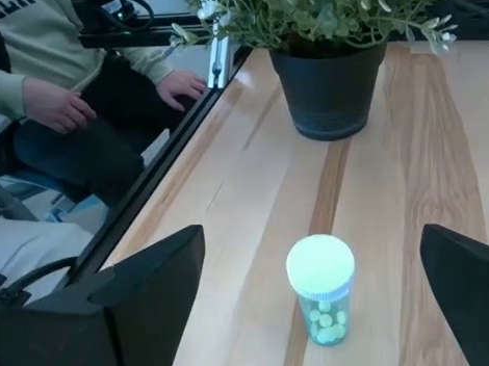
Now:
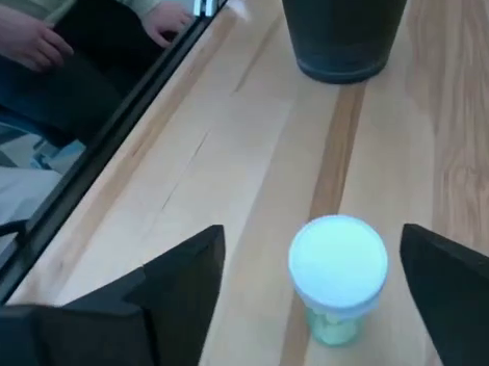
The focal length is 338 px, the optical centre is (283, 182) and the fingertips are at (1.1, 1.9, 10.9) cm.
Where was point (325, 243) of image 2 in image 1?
[312, 253]
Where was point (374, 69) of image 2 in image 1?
[355, 127]
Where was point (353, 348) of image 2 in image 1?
[344, 348]
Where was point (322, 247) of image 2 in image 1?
[311, 256]
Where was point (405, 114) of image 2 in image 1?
[381, 163]
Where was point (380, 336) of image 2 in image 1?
[365, 338]
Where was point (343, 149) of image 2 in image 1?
[332, 192]
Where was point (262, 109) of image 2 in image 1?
[266, 163]
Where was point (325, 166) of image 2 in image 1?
[317, 207]
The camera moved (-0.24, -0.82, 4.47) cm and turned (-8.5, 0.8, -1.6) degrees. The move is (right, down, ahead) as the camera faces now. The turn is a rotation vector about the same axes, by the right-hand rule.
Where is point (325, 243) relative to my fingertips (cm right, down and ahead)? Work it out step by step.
In image 1: (312, 253)
Lens distortion: small
Without the rotation = (312, 253) rotated by (8.5, -0.8, 1.6) degrees = (305, 203)
Shift in y = 203 - 243 = -40 px
Pixels from centre = 203 - 182 = 21 px
Depth = (focal length * move down - pixels from centre * move ahead) / shift = (338 * (-0.82) - 21 * 4.47) / (-40) = (-277.16 - 93.87) / (-40) = -371.03 / (-40) = 9.3 cm
Right of the camera = (x - centre x) * depth / focal length = (325 - 283) * 9.3 / 338 = 1.2 cm
Down from the camera = (y - centre y) * depth / focal length = (243 - 182) * 9.3 / 338 = 1.7 cm
Offset = (right, down, depth) - fingertips = (1.2, 1.7, 9.3) - (1.1, 1.9, 10.9) = (0.1, -0.2, -1.6) cm
If I closed now, would that point be between the fingertips? yes
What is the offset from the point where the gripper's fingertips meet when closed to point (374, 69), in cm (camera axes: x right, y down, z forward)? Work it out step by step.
In image 1: (355, 127)
Lens distortion: small
Without the rotation = (355, 127) rotated by (8.5, -0.8, 1.6) degrees = (355, 76)
Shift in x = 355 - 374 = -19 px
Pixels from centre = 355 - 283 = 72 px
Depth = (focal length * move right - pixels from centre * move ahead) / shift = (338 * (-0.24) - 72 * 4.47) / (-19) = (-81.12 - 321.84) / (-19) = -402.96 / (-19) = 21.2 cm
Right of the camera = (x - centre x) * depth / focal length = (374 - 283) * 21.2 / 338 = 5.7 cm
Down from the camera = (y - centre y) * depth / focal length = (69 - 182) * 21.2 / 338 = -7.1 cm
Offset = (right, down, depth) - fingertips = (5.7, -7.1, 21.2) - (1.1, 1.9, 10.9) = (4.6, -9.0, 10.3) cm
If I closed now, would that point be between the fingertips? no
